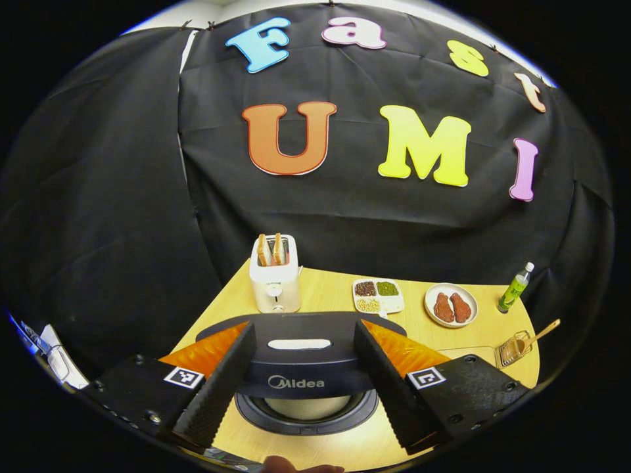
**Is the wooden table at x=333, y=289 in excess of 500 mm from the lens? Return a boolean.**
true

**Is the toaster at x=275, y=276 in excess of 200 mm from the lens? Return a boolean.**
true

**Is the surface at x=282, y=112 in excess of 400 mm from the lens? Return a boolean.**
true

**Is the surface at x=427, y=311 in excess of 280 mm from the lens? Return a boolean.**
true

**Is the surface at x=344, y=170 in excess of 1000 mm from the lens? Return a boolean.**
false

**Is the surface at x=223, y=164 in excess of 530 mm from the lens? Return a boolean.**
true

